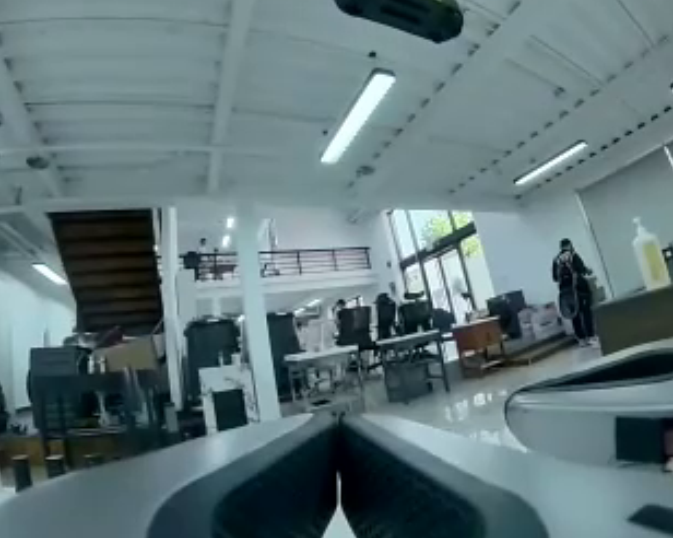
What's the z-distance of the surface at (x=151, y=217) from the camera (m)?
3.86
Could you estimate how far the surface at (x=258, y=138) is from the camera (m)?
3.10
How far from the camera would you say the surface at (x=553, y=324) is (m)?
5.20
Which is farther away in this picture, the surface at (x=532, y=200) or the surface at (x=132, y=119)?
surface at (x=532, y=200)
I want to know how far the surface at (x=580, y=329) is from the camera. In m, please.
4.34
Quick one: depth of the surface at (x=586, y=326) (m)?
4.27
